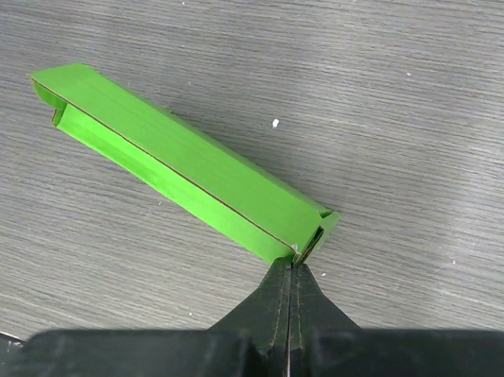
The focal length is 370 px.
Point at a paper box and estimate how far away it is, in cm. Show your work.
Pixel: (215, 183)
Edges: (30, 74), (318, 246)
Size in the image = √((318 - 30)² + (246 - 74)²) = 335 px
True size ≈ 12.8 cm
Depth = focal length · true size / size in the image = 370 · 12.8 / 335 = 14.1 cm
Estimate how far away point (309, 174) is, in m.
0.224
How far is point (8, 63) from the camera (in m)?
0.253
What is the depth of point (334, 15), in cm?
21.4
